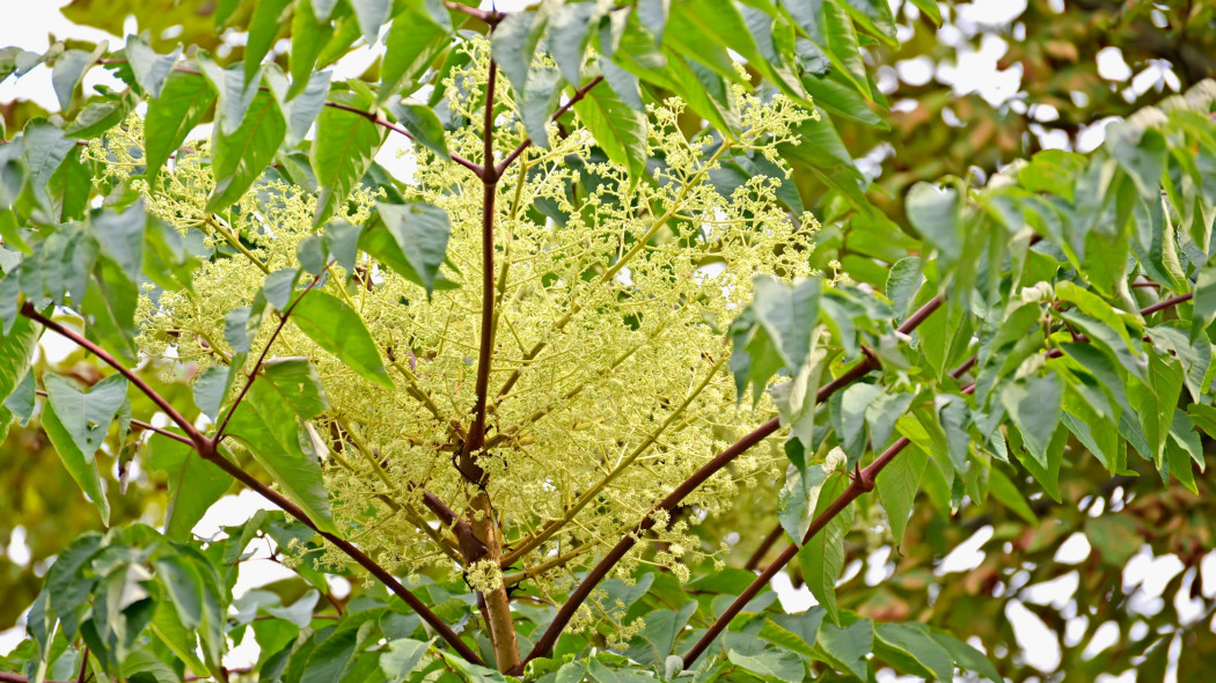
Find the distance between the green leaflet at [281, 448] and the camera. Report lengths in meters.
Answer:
1.025 meters
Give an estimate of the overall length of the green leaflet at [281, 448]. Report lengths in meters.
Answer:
0.100 meters
